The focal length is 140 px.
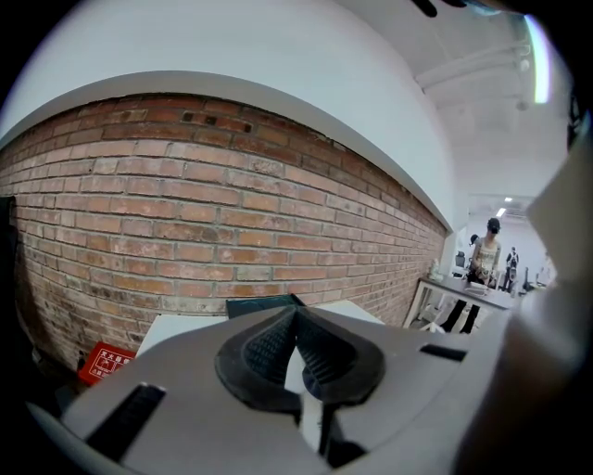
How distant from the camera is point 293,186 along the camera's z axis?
46.7cm

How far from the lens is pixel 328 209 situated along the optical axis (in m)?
0.542

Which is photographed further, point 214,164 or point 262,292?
point 262,292

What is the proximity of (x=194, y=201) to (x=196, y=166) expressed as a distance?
10.5 cm

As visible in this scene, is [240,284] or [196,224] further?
[240,284]

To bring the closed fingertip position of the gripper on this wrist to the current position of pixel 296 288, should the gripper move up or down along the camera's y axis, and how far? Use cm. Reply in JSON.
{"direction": "down", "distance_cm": 14.7}

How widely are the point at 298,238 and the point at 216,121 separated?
48.0cm

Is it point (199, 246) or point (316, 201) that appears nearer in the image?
point (199, 246)

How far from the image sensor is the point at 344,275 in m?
0.631

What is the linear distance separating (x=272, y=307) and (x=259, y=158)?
48.4 centimetres

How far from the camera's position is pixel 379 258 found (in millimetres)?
746

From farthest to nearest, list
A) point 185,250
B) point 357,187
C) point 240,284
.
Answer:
point 357,187 > point 240,284 > point 185,250

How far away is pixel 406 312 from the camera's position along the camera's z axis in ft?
3.948

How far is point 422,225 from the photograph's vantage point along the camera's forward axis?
3.364 ft

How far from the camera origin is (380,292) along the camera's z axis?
82.0cm

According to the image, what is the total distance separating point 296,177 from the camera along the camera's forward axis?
1.532 ft

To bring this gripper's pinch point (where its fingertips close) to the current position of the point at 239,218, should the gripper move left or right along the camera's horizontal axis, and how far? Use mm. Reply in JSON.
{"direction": "left", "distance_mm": 182}

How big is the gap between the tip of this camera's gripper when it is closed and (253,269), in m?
0.371

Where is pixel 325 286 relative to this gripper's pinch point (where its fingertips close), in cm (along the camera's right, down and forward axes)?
(12.1, 16.1, 48.2)

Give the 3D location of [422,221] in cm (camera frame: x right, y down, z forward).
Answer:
(113.8, -15.0, 101.6)

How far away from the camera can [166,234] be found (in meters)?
0.319

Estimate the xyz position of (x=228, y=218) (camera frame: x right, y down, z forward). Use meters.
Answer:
(-0.204, -0.058, 0.394)

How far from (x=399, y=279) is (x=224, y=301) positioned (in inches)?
46.56

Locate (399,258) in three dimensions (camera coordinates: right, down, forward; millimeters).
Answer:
(748, 150, 875)

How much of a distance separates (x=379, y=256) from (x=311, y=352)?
0.813m

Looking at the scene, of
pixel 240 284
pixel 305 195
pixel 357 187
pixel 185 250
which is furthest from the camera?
pixel 357 187

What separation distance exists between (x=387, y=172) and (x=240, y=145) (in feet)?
2.252
